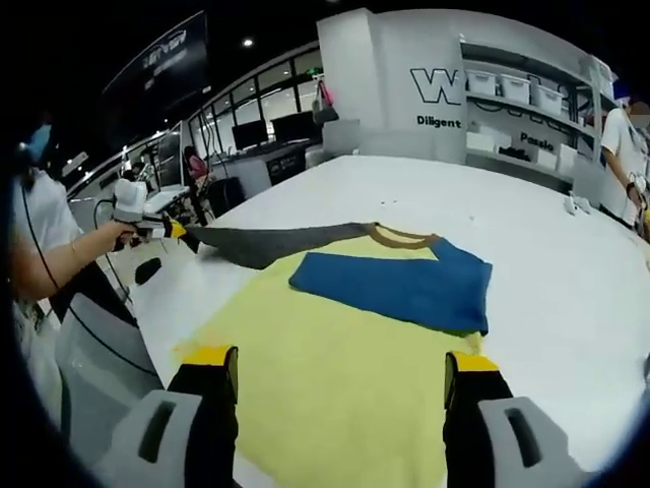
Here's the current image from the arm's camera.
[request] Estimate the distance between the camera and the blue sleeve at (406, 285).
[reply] Somewhere near 29 centimetres.
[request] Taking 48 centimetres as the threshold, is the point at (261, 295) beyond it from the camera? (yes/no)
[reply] no
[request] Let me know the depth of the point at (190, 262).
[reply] Roughly 43 centimetres.
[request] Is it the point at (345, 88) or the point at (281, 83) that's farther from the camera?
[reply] The point at (281, 83) sits farther back.
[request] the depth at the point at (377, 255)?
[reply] Its depth is about 36 centimetres.
